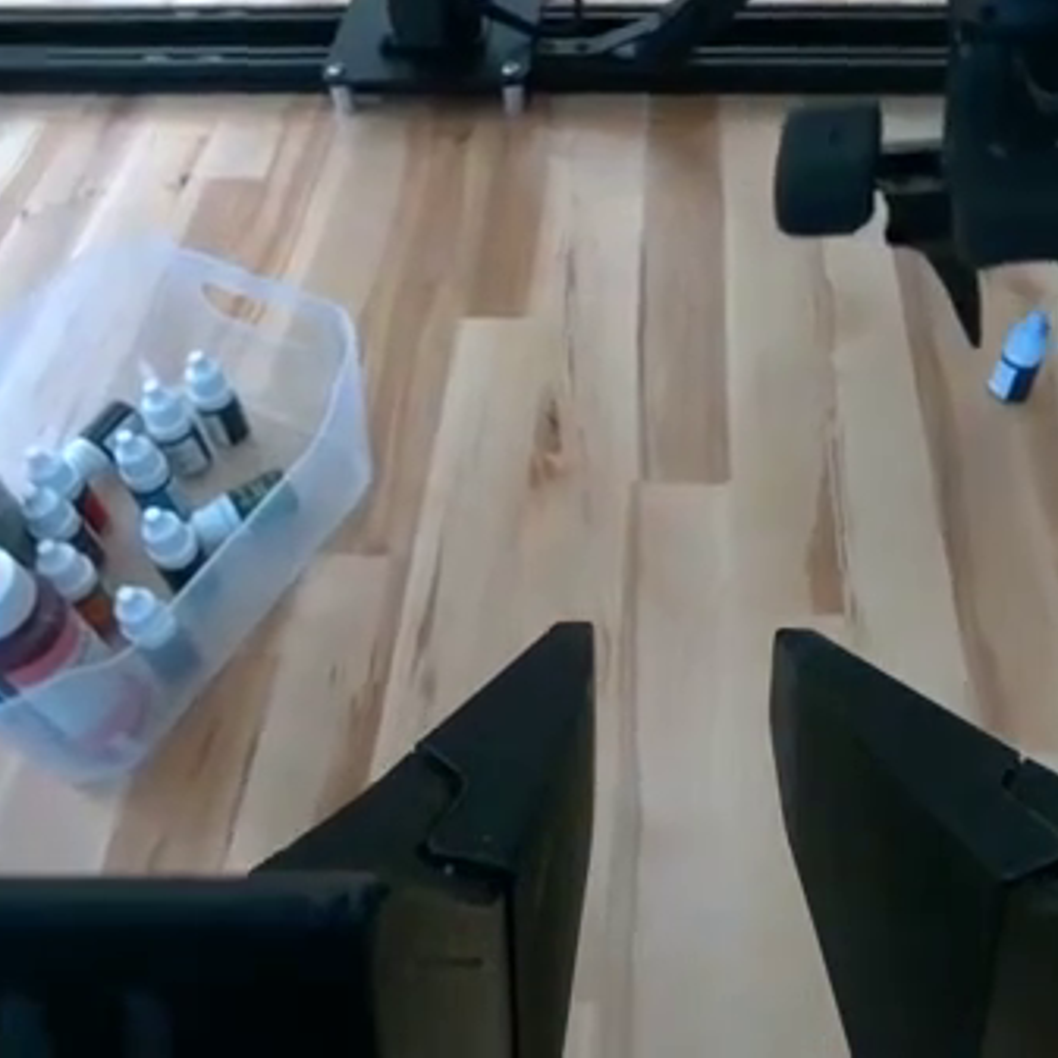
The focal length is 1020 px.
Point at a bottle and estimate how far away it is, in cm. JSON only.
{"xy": [218, 412], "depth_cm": 45.4}
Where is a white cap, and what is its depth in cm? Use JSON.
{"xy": [171, 541], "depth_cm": 40.5}
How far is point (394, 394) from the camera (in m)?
0.49
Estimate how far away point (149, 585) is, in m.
0.43
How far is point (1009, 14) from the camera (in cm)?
32.3
